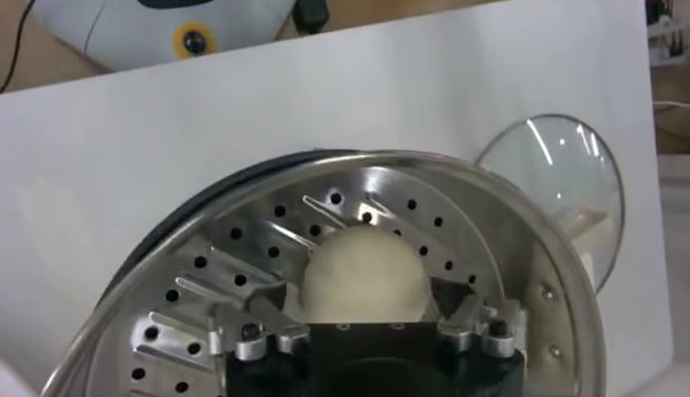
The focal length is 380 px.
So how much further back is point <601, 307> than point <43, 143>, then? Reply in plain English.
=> The gap is 0.253m.
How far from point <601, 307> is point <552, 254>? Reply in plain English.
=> I'd say 0.442m.
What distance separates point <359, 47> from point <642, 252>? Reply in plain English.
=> Around 0.533m, point to point.
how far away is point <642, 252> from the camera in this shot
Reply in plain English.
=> About 0.569m from the camera.
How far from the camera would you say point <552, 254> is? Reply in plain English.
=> Roughly 0.218m.
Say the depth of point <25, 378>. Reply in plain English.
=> I'd estimate 0.305m.
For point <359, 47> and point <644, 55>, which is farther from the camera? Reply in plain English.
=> point <644, 55>
